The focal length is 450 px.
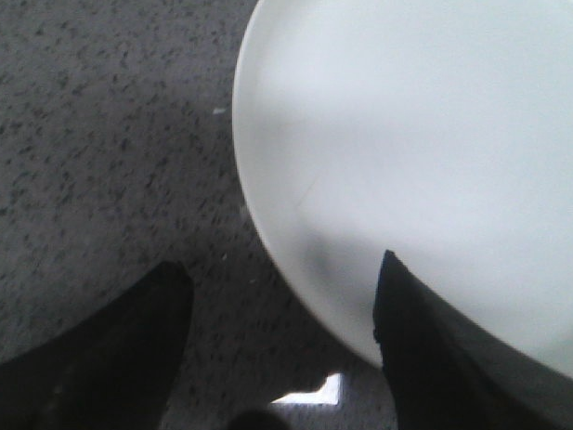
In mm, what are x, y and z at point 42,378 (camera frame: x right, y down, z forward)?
(-36, 24, 68)

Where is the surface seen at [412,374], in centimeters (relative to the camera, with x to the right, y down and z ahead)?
(2.5, 3.2, 9.4)

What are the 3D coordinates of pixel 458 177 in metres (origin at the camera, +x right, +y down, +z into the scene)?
(0.069, -0.015, 0.182)

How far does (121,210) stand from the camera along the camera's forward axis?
0.537 feet

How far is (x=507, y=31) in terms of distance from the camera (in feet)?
0.635

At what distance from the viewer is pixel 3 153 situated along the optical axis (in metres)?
0.161

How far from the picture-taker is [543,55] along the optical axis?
194 mm

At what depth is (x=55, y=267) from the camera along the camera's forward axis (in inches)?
6.25

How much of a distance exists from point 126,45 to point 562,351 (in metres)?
0.204

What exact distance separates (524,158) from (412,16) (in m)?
0.075

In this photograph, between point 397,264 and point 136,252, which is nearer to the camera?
point 397,264

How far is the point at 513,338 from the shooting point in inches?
6.94

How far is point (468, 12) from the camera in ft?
0.631

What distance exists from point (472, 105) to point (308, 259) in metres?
0.095

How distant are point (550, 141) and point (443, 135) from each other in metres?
0.046

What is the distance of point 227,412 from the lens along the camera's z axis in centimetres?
15.9

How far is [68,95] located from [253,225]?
0.083m

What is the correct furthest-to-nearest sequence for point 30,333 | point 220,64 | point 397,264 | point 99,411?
point 220,64, point 30,333, point 397,264, point 99,411

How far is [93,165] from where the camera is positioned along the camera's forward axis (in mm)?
165

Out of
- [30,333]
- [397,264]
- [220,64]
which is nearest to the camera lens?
[397,264]

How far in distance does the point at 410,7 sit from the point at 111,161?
5.37 inches

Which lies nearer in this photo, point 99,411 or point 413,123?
point 99,411

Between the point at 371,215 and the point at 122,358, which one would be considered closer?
the point at 122,358
